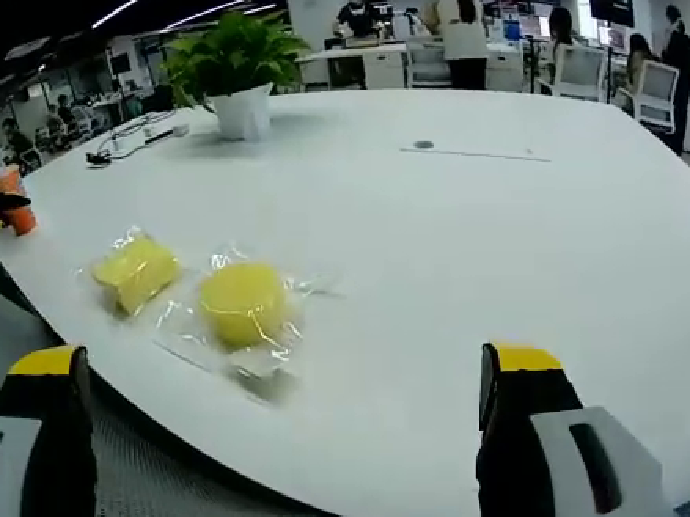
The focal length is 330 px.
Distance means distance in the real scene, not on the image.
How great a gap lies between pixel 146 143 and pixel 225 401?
104.7 centimetres

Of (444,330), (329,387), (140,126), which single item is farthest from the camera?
(140,126)

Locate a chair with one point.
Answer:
(157, 509)

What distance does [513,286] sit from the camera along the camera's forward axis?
29.9cm

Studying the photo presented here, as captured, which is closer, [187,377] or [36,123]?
[187,377]

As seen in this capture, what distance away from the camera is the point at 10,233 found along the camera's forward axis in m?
0.518

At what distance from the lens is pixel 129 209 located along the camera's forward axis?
538mm

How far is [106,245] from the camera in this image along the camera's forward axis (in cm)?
43.4

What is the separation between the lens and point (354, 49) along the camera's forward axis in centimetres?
311.8

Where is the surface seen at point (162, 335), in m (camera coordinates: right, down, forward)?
(-0.175, 0.083, 0.289)

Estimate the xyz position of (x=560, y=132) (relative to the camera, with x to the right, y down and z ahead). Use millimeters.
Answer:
(526, -262, 626)

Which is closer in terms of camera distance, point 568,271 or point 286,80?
point 568,271

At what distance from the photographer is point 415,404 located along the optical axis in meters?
0.222

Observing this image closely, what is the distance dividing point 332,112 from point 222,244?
2.304 feet

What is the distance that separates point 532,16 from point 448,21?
1130 mm

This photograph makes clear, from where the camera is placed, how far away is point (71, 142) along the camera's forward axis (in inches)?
149.46

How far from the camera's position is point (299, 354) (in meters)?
0.269

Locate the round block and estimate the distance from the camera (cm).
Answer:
(244, 302), 26.9 cm

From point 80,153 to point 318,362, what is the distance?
5.186ft

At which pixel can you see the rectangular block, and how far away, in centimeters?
(137,269), 31.6 centimeters
